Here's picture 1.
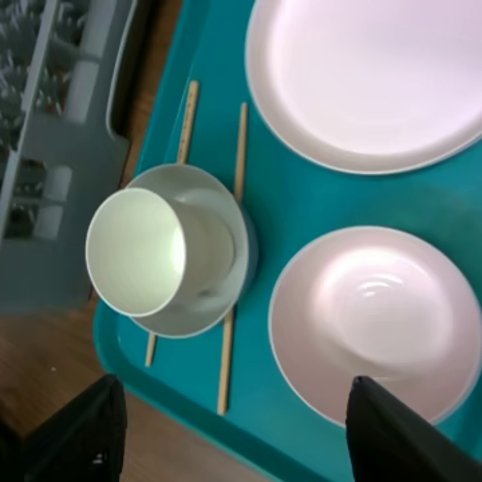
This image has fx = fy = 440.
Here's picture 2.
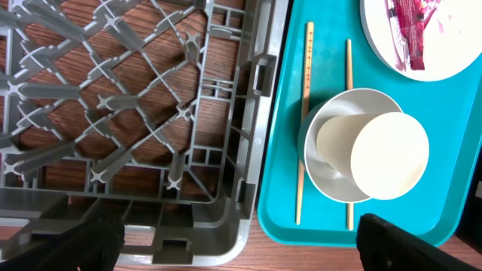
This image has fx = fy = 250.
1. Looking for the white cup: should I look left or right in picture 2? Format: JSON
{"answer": "right"}
